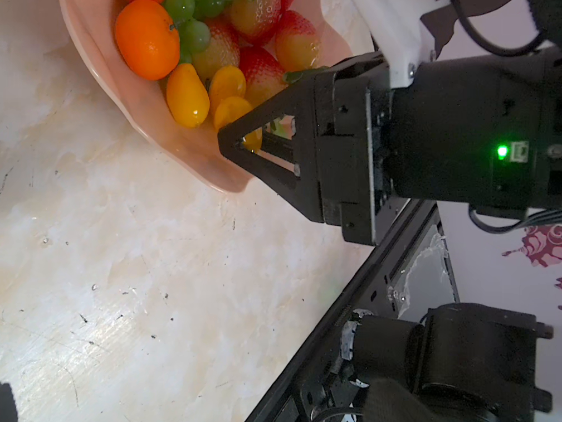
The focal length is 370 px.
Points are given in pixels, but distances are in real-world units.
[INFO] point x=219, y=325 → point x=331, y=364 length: 14.8 centimeters
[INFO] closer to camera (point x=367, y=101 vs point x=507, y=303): Point x=367, y=101
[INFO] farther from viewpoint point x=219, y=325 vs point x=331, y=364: Point x=331, y=364
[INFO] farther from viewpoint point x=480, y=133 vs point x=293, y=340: Point x=293, y=340
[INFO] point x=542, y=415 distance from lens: 31.7 centimeters
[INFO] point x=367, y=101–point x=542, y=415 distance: 27.3 centimeters
